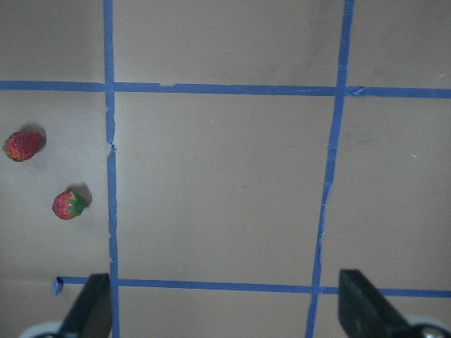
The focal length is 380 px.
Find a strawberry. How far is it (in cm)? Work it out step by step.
Position in the image: (21, 146)
Edges: (10, 157), (35, 131)
Size in pixels = √((35 − 10)² + (157 − 131)²) = 36 px
Physical size ≈ 3.7 cm
Depth = focal length × physical size / size in pixels = 380 × 3.7 / 36 = 39.1 cm
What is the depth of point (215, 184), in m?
0.42
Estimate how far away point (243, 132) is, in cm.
40.4
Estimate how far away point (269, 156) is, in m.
0.41
